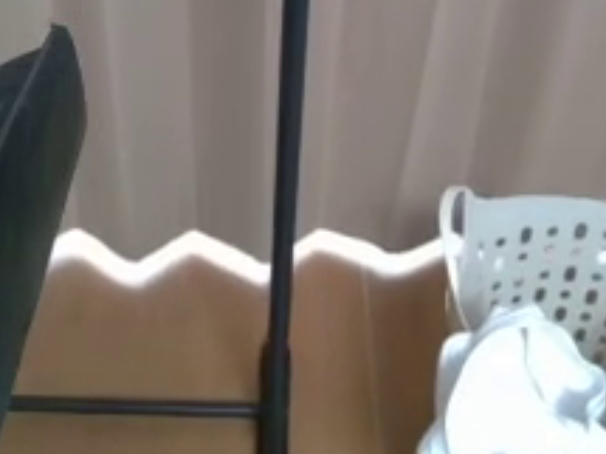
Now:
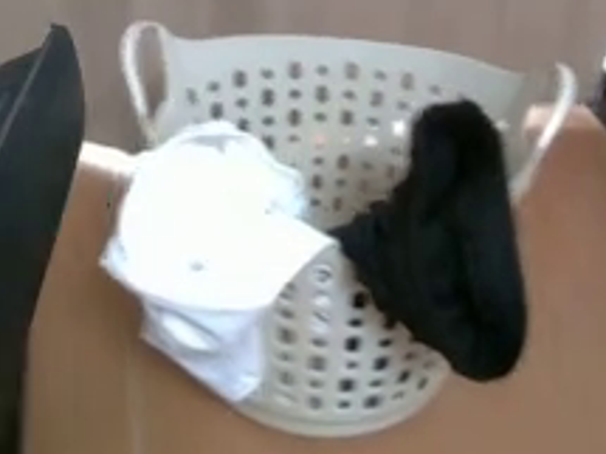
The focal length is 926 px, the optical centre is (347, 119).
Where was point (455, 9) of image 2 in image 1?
out of view
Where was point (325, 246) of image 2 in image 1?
out of view
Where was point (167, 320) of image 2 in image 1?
out of view
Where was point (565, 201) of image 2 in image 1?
out of view
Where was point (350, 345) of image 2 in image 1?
out of view
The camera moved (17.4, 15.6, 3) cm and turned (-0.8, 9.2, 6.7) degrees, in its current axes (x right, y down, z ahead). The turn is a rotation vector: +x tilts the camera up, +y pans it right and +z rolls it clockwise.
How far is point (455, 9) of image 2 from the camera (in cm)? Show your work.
In image 1: out of view, so can't triangulate
Depth ≈ 141.1 cm
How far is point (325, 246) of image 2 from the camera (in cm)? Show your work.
In image 1: out of view, so can't triangulate
Depth ≈ 79.5 cm
